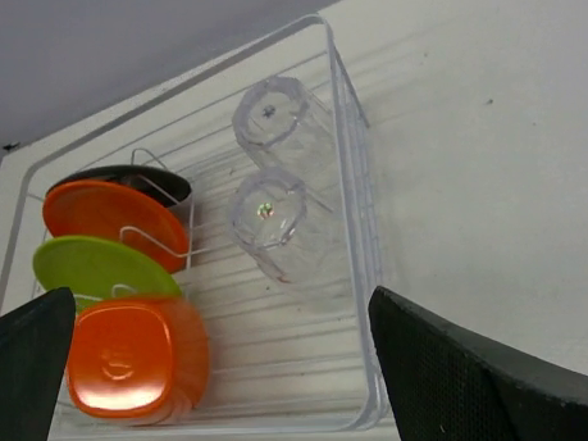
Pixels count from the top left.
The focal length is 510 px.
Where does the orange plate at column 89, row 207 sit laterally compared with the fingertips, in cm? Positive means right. -13.0
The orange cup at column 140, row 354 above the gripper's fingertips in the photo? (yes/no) no
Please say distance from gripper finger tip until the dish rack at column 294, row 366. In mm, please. 291
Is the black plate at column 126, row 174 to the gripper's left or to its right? left
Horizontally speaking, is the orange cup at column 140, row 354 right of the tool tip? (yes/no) no
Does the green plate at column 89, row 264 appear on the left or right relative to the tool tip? left
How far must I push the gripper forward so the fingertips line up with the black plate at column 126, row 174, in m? 0.253
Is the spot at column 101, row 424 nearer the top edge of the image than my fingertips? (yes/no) no
